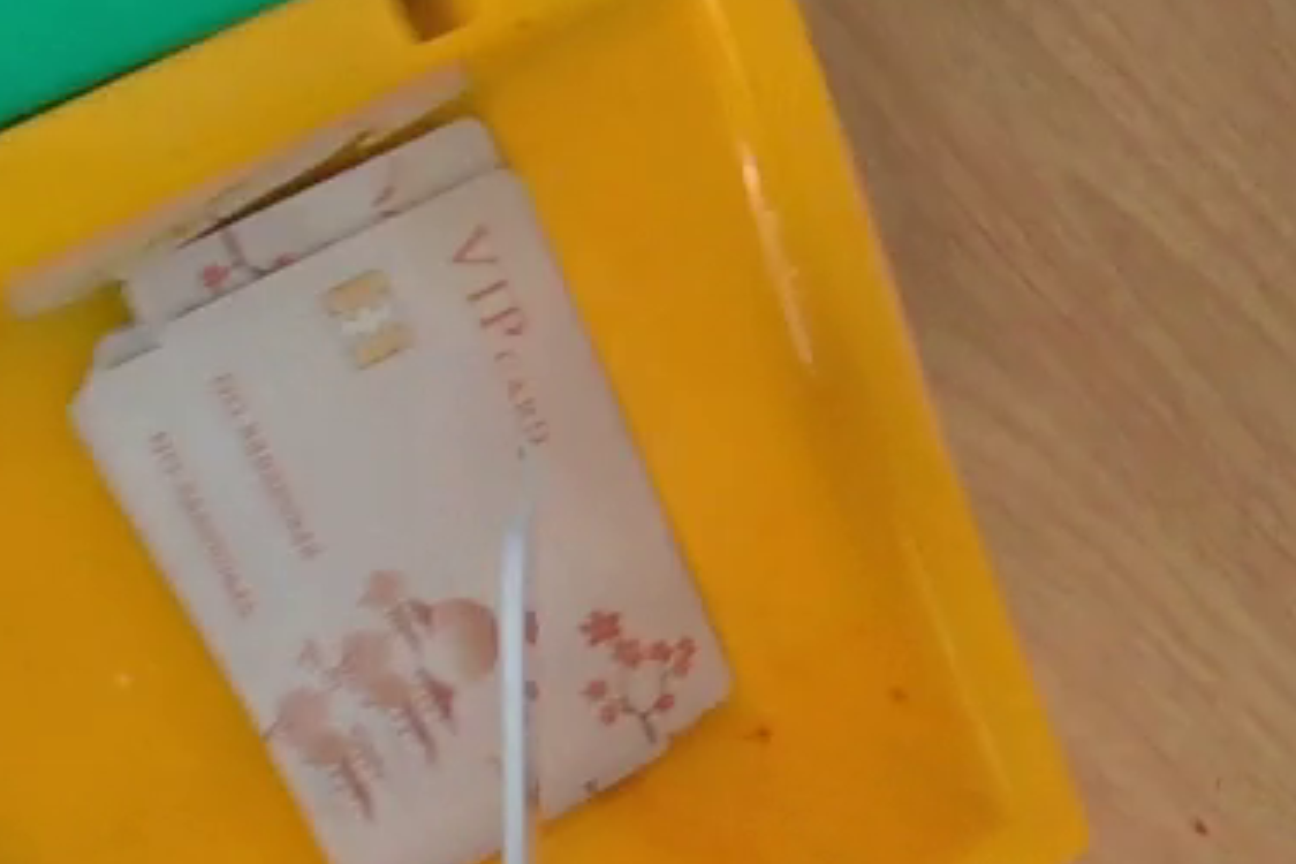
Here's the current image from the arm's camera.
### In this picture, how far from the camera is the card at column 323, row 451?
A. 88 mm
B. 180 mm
B.

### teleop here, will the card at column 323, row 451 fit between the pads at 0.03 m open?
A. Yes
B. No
B.

